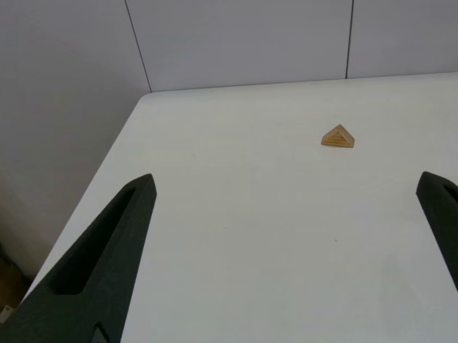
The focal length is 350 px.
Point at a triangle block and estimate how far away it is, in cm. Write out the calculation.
Location: (338, 138)
Edge pixels: (326, 134), (352, 136)
Size in pixels = √((352 - 326)² + (136 - 134)²) = 26 px
Physical size ≈ 3.9 cm
Depth = focal length × physical size / size in pixels = 350 × 3.9 / 26 = 52.5 cm
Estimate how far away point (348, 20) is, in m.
0.632
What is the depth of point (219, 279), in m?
0.350
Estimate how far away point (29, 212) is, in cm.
97.5
